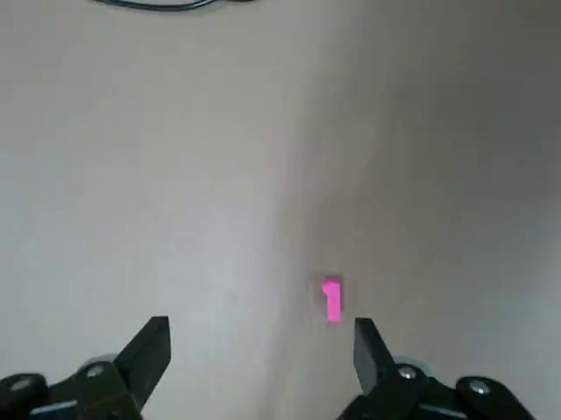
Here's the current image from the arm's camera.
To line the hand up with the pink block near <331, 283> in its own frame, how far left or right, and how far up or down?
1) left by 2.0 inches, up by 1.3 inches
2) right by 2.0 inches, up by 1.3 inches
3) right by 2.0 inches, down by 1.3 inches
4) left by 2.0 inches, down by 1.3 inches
3)
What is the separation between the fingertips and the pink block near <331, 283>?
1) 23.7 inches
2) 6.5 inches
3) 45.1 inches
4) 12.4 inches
2)
